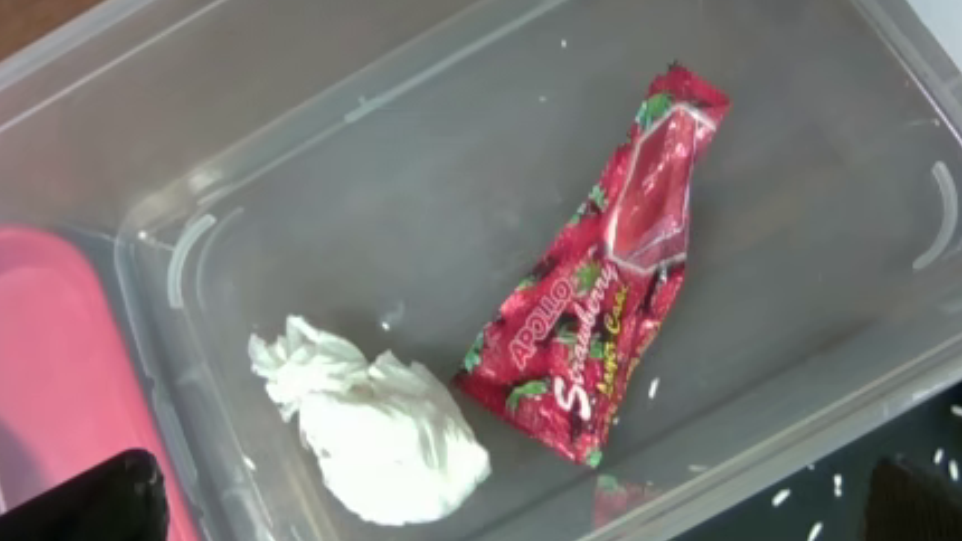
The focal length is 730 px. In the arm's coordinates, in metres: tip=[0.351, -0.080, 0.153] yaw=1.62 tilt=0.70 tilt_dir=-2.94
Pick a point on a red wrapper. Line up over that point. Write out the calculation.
Red wrapper: at (551, 361)
Spot straight below the gripper: (574, 446)
Error right in the image ~ -0.008 m
Error up in the image ~ 0.027 m
Image right, in the arm's axes = (cos(yaw), sin(yaw)) = (cos(1.62), sin(1.62)) = (-0.049, 0.999)
Image up, in the arm's axes = (-sin(yaw), cos(yaw)) = (-0.999, -0.049)
Move = error right * image right + error up * image up = -0.008 * (-0.049, 0.999) + 0.027 * (-0.999, -0.049) = (-0.027, -0.009) m
Target = tip + move = (0.351, -0.080) + (-0.027, -0.009) = (0.324, -0.089) m
Distance to move = sqrt((-0.027)**2 + (-0.009)**2) = 0.028 m
Lined up already (within 0.02 m)? 0.028 >= 0.02, so no
